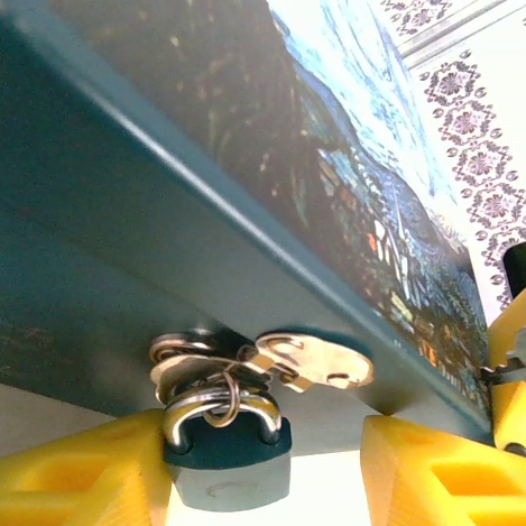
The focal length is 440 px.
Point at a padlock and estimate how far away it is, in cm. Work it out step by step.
Position in the image: (231, 468)
Edge pixels: (164, 449), (291, 449)
Size in pixels = 291 - 164 = 127 px
True size: about 2.4 cm
Depth = focal length * true size / size in pixels = 440 * 2.4 / 127 = 8.3 cm
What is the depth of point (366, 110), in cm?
9.1
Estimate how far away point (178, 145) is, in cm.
3.6
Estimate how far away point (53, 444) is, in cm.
7.3
